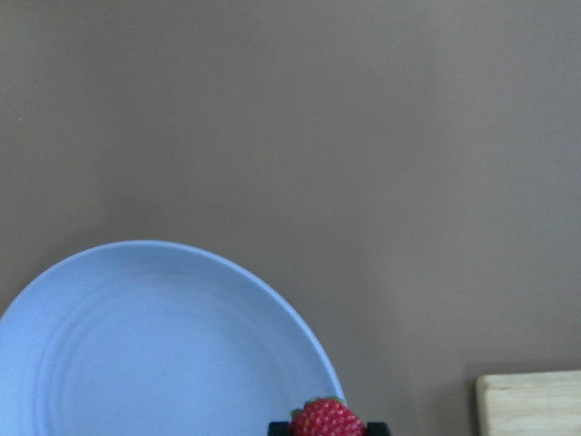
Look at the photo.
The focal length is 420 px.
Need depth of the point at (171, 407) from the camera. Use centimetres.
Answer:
25.8 centimetres
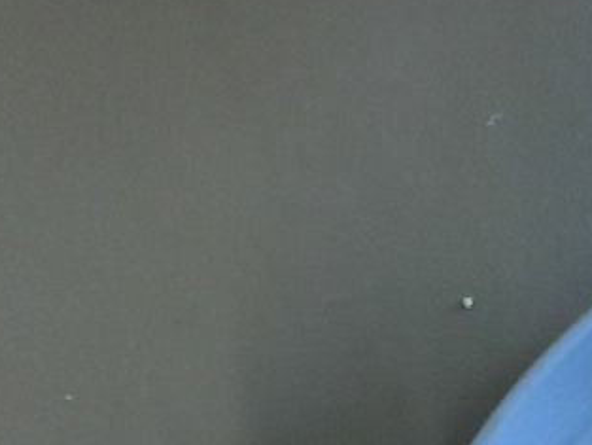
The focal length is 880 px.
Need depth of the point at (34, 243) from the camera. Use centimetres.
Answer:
17.7 centimetres
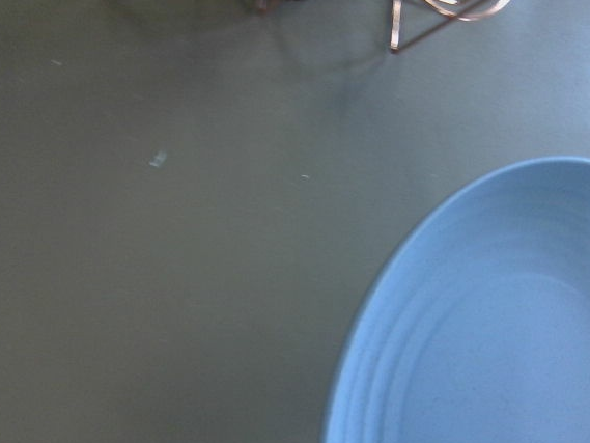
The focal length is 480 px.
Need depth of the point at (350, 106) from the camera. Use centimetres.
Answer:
30.1 centimetres
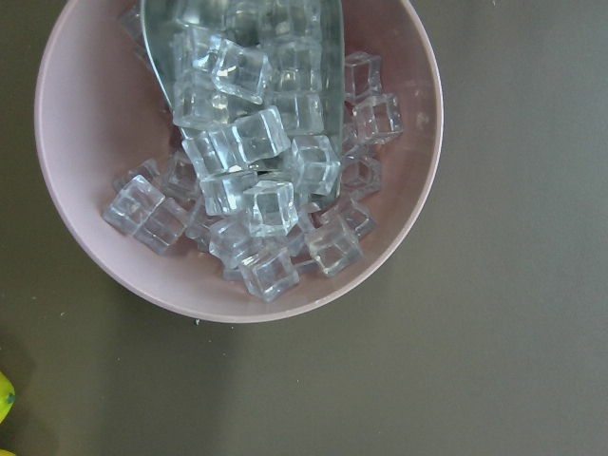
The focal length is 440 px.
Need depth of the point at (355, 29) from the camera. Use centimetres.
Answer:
25.5 centimetres
